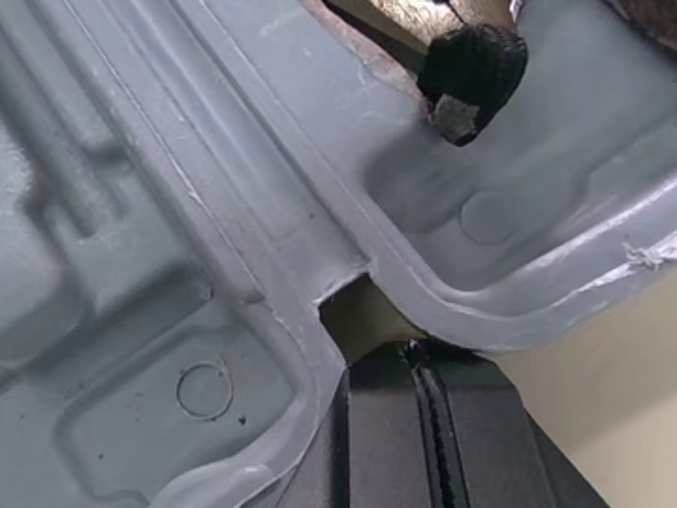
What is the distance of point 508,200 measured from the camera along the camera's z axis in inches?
4.24

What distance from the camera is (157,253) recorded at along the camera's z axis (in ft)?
0.33

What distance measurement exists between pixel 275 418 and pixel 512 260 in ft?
0.13

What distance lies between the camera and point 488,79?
0.272ft

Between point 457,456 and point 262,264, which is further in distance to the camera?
point 262,264

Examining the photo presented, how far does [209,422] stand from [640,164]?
71 millimetres

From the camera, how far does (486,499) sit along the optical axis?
0.07 m

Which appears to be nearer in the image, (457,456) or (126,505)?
(457,456)

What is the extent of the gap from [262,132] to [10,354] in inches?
1.76

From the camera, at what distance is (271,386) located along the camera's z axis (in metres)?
0.10

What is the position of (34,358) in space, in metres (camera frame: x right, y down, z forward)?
(-0.041, 0.014, 0.098)

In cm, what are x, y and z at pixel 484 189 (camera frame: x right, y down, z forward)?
(2.1, -0.9, 10.8)

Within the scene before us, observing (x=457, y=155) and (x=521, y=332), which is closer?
(x=521, y=332)

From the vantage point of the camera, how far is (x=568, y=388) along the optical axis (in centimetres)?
10.5

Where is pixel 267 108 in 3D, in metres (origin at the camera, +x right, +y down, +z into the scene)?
(-0.010, -0.020, 0.102)

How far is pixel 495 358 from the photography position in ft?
0.35

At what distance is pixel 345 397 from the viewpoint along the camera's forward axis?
85mm

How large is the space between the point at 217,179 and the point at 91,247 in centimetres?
2.1

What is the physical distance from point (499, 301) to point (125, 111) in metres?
0.06

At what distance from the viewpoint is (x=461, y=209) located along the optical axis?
10.8 centimetres

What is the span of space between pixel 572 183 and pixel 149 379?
0.219ft
